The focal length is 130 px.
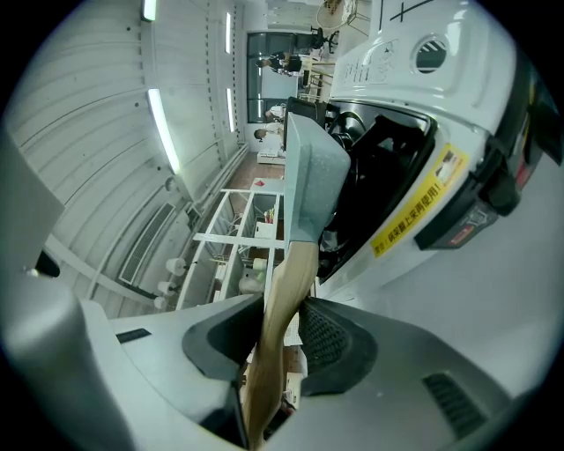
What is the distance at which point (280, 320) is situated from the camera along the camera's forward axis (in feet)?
0.290

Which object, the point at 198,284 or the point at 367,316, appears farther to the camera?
the point at 198,284

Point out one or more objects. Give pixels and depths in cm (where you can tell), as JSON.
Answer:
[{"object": "pan", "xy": [313, 175]}, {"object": "handle", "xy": [277, 326], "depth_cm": 8.7}]

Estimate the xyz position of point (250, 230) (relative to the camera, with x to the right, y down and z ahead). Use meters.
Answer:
(-0.543, -0.007, 2.201)

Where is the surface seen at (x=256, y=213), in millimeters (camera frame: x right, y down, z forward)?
(-511, -324, 2475)

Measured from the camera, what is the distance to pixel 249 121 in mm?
4048

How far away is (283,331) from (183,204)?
2.972 metres

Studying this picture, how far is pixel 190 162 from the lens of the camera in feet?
7.377

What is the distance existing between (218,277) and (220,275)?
0.031m

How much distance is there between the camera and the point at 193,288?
49.11 inches

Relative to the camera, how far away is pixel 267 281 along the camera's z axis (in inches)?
48.55

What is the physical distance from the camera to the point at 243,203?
2.898m

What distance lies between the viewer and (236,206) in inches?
111.03

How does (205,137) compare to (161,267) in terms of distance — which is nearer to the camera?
(161,267)

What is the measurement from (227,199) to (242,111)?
4036mm

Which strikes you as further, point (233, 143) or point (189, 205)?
point (233, 143)

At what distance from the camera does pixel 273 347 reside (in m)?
0.080

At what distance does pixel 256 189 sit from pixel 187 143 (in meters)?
1.766
